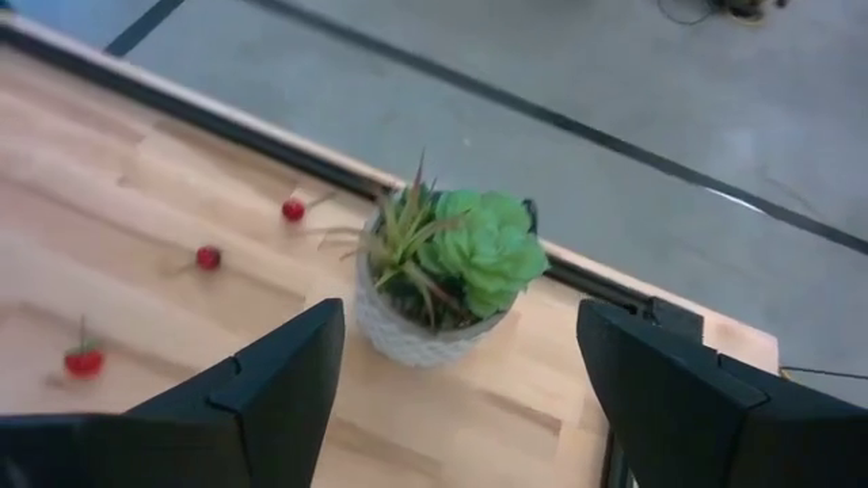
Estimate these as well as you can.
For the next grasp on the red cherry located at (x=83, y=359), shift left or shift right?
left
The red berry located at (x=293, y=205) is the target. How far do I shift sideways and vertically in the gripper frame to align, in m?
left by 0.153, then down by 0.069
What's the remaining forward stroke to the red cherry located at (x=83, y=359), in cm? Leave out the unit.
20.8
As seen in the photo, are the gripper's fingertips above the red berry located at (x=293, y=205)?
no
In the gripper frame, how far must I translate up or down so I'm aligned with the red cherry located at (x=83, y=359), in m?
down by 0.163
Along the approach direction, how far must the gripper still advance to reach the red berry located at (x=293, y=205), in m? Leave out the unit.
0.344
